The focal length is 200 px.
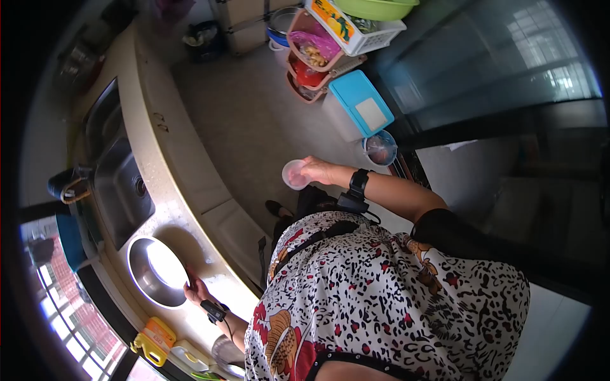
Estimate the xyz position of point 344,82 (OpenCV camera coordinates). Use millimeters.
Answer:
(160, -628, 1030)

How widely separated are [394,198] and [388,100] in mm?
1018

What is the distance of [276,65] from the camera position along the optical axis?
1.262m

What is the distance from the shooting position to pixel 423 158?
1.587m

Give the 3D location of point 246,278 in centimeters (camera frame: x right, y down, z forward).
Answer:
(-24.3, 30.8, 59.2)

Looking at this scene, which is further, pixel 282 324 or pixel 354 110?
pixel 354 110

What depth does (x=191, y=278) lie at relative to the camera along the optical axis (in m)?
0.500

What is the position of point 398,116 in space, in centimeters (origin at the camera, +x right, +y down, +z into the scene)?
(54.0, -48.6, 116.7)

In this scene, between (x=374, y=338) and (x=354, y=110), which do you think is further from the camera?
(x=354, y=110)

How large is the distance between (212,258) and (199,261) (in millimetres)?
48

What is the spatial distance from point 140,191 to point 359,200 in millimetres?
988

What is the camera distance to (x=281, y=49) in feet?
3.300

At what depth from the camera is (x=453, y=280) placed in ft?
0.385

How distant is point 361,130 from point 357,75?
35.8cm

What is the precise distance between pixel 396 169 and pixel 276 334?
1.478 meters

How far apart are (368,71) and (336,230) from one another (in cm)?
111.8

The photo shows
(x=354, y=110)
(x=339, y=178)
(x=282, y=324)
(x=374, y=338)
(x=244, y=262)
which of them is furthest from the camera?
(x=354, y=110)

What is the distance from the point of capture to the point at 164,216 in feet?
1.677

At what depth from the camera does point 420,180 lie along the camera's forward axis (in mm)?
1588

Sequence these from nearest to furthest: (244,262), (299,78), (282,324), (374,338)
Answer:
1. (374,338)
2. (282,324)
3. (244,262)
4. (299,78)

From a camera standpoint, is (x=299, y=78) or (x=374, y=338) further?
(x=299, y=78)

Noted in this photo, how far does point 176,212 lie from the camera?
0.519m

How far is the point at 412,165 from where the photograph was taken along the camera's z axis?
5.089 ft
